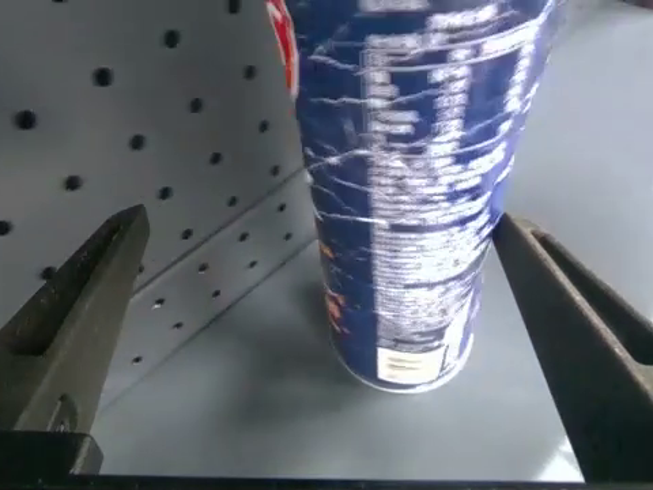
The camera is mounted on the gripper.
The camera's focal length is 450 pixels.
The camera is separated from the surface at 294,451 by 18.7 centimeters.
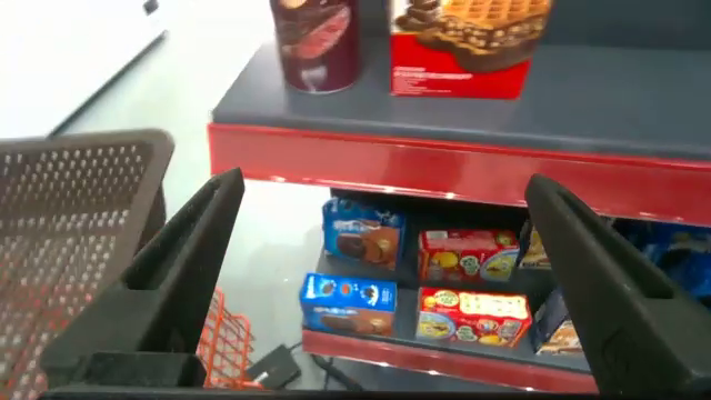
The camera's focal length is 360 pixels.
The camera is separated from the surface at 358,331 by 55.2 centimeters.
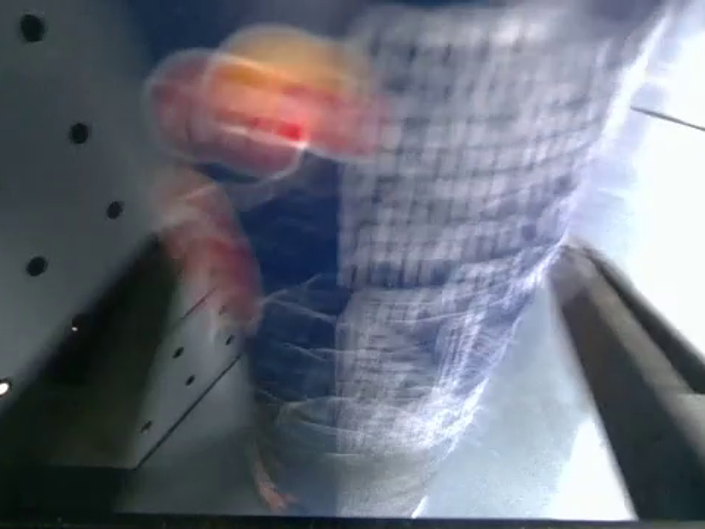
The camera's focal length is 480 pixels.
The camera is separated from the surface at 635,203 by 34.2 centimeters.
